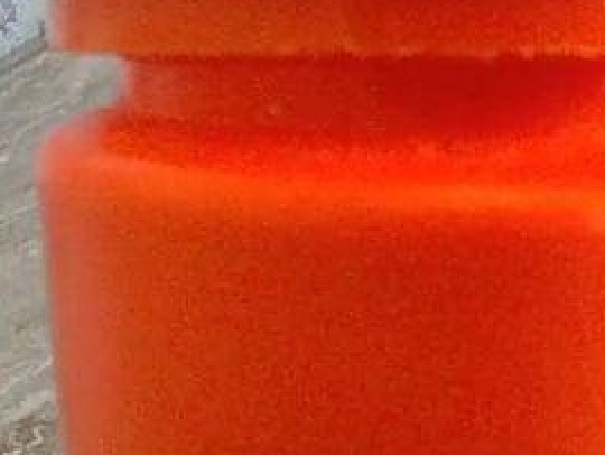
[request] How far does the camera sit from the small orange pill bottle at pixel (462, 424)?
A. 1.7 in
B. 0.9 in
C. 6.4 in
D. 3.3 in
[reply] A.
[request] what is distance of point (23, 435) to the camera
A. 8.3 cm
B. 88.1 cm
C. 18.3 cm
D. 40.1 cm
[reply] D.
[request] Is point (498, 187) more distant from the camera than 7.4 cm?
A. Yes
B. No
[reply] B.
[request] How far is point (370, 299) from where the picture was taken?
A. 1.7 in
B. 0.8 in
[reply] A.
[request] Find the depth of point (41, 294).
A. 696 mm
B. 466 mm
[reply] B.
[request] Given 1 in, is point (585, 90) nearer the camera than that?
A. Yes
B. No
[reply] B.
